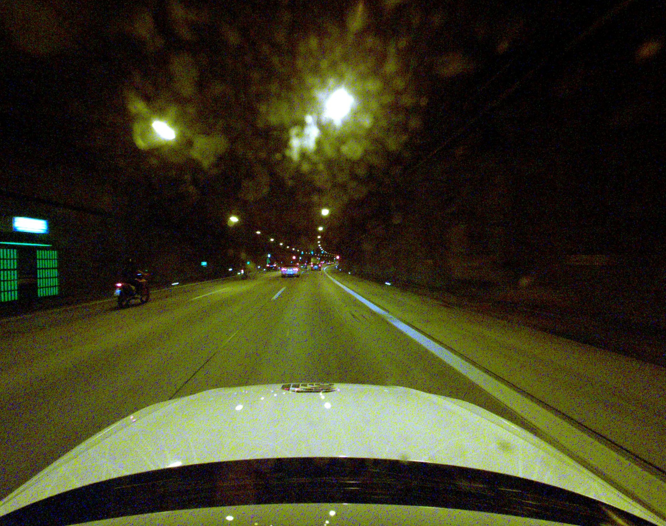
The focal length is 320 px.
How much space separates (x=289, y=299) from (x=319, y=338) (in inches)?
273

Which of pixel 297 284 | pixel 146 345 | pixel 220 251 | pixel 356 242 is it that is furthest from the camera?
pixel 356 242

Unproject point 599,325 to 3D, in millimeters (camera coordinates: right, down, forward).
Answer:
(5190, 1212, 6911)

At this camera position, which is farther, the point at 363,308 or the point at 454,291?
the point at 454,291

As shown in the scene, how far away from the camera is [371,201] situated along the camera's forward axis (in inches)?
856

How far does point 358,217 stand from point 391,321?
1971 cm

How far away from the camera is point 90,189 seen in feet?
47.5

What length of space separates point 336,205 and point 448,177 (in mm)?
9115

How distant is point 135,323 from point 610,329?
10.3m

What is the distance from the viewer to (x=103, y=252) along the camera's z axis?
15.3m

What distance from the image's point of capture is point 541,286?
8754mm

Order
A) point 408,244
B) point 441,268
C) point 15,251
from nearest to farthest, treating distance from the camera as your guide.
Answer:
point 15,251
point 441,268
point 408,244

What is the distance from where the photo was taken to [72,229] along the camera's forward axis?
13222 millimetres

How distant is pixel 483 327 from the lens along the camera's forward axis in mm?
7557

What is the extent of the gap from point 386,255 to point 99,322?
1972 centimetres

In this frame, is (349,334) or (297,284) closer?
(349,334)

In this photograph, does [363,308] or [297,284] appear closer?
[363,308]

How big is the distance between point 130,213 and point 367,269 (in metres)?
22.0

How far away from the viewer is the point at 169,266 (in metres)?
22.8

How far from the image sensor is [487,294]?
11.3m

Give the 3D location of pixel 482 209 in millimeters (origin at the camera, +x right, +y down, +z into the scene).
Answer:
(4899, -1754, 11276)

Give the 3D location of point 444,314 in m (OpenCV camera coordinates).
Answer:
(3.10, 1.42, 9.50)

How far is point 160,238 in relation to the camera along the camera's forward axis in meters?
21.6
